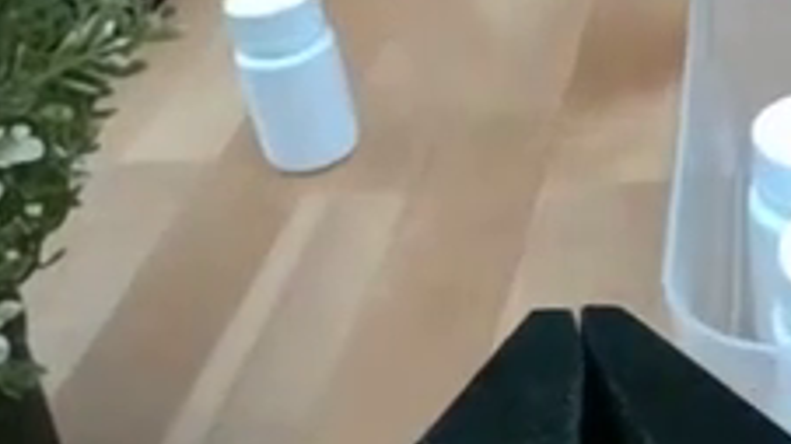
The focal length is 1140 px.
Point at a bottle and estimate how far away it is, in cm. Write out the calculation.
Pixel: (274, 15)
Edges: (244, 84), (339, 60)
Size in the image = sqrt((339 - 244)^2 + (84 - 60)^2) = 98 px
Real size ≈ 3.8 cm
Depth = focal length * real size / size in the image = 1140 * 3.8 / 98 = 44.2 cm
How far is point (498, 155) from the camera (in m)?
0.449
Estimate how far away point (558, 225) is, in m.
0.405
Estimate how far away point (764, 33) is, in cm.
38.5
